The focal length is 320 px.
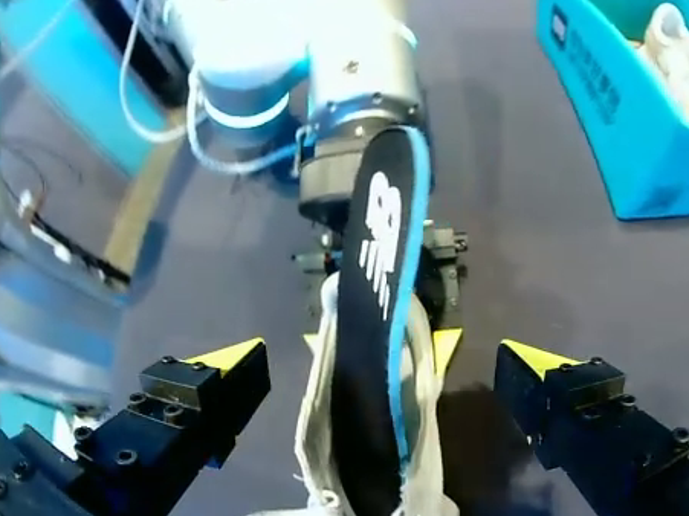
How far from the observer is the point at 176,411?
6.6 centimetres

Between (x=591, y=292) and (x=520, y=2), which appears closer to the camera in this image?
(x=591, y=292)

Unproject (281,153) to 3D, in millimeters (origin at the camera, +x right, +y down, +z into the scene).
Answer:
(-85, -136, 404)

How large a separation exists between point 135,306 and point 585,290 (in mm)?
558

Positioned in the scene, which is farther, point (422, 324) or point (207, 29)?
point (207, 29)

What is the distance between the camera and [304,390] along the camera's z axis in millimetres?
280

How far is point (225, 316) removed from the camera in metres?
0.34

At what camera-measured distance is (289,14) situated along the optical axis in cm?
22.1

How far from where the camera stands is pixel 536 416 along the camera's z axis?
0.248ft

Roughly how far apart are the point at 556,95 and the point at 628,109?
159 mm

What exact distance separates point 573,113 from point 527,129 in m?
0.07

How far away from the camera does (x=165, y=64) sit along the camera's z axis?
200.9 cm

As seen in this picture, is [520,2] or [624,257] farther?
[520,2]

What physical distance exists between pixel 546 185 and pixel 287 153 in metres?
0.32

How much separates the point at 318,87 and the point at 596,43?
0.28m

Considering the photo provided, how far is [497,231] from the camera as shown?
275mm

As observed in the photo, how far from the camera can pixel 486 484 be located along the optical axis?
0.19 metres

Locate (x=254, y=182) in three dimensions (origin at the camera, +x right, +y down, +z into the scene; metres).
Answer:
(-0.121, -0.098, 0.408)

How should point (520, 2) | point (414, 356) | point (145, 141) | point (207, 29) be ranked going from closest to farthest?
point (414, 356) → point (207, 29) → point (520, 2) → point (145, 141)

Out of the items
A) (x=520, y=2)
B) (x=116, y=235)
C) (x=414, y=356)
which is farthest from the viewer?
(x=116, y=235)

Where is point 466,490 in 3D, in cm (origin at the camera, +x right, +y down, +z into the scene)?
(9.0, 19.4, 19.8)

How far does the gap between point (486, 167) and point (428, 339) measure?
211 mm

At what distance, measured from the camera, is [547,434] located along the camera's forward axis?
6.8cm
